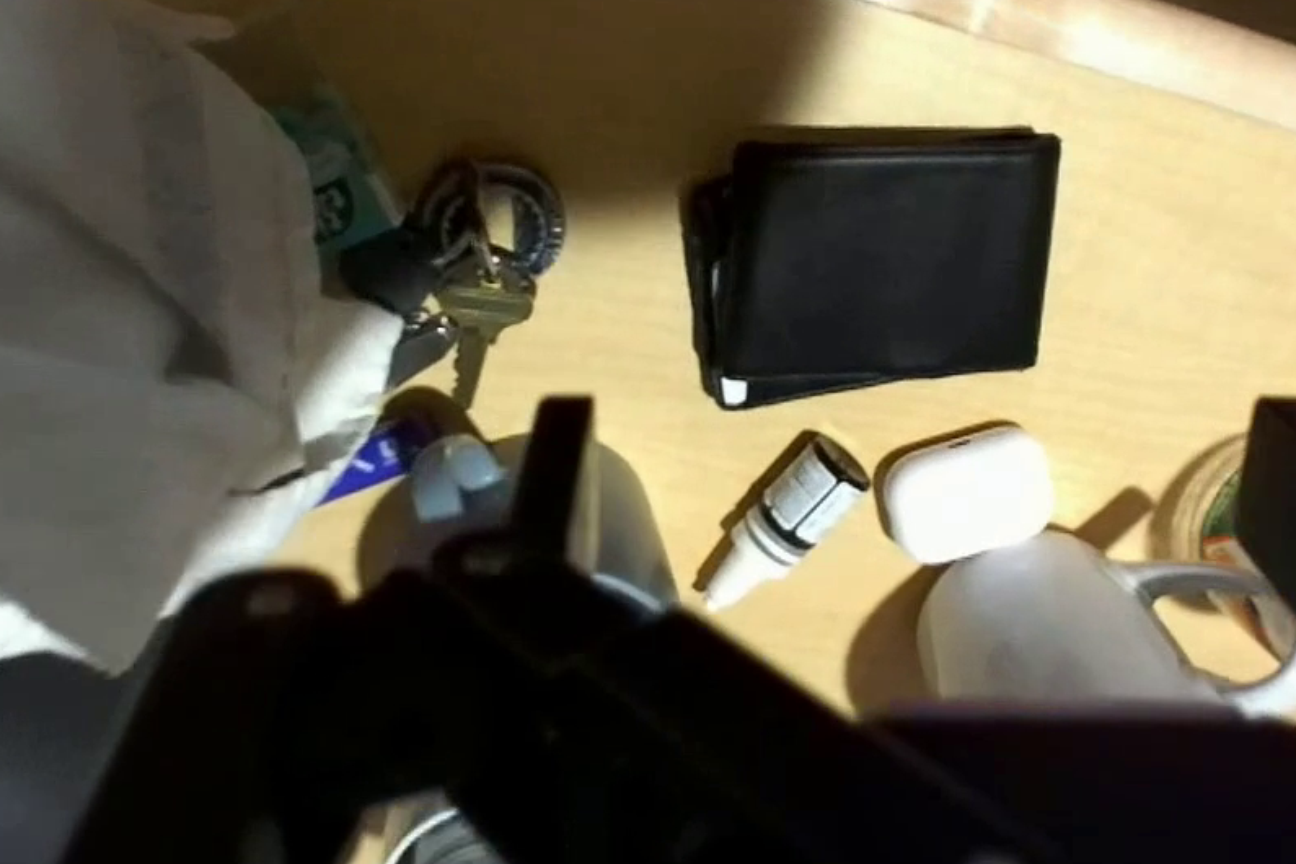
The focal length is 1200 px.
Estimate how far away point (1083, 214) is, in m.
0.410
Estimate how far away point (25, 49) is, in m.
0.275
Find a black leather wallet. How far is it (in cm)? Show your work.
Pixel: (866, 242)
Edges: (691, 279), (1048, 254)
Apparent size = √((1048 − 691)² + (279 − 254)²) = 358 px
Actual size ≈ 11.7 cm
Depth = focal length × actual size ÷ apparent size = 1200 × 11.7 ÷ 358 = 39.2 cm
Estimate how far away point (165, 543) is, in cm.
27.6
